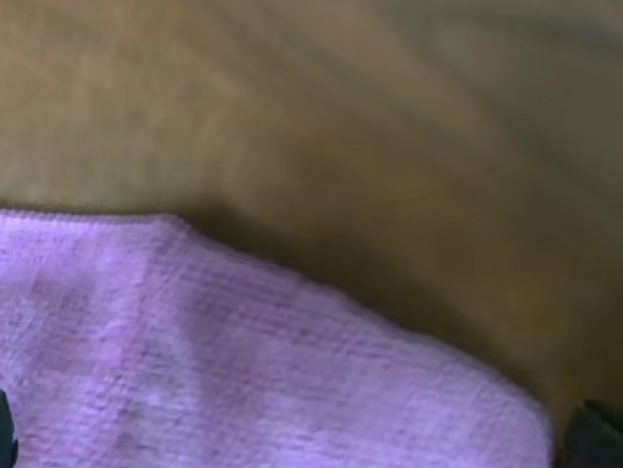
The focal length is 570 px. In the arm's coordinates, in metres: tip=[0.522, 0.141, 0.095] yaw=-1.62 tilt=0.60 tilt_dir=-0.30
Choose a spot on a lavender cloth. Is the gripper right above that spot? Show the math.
Lavender cloth: at (245, 421)
Going straight down, the gripper lands at: (236, 380)
Offset right in the image ≈ 0.004 m
Offset up in the image ≈ -0.014 m
Image right, in the arm's axes = (cos(yaw), sin(yaw)) = (cos(-1.62), sin(-1.62)) = (-0.049, -0.999)
Image up, in the arm's axes = (-sin(yaw), cos(yaw)) = (0.999, -0.049)
Move = offset right × image right + offset up × image up = 0.004 × (-0.049, -0.999) + (-0.014) × (0.999, -0.049) = (-0.014, -0.003) m
Goal = tip + move = (0.522, 0.141) + (-0.014, -0.003) = (0.508, 0.138) m
Length of the move = √((-0.014)² + (-0.003)²) = 0.014 m
Lined up (within 0.02 m)? 0.014 < 0.02, so yes
